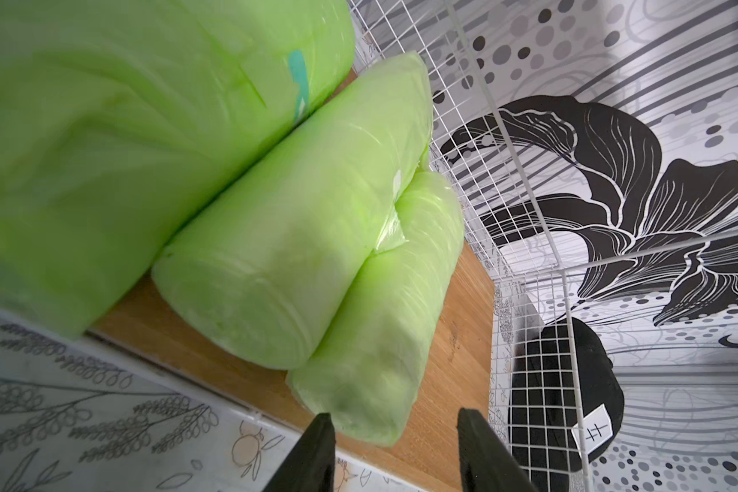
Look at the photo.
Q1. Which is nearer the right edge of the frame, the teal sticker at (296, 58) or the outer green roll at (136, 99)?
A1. the teal sticker

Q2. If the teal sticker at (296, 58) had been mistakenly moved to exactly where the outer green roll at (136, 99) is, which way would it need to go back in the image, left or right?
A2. right

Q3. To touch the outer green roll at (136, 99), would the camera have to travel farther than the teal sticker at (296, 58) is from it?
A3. no

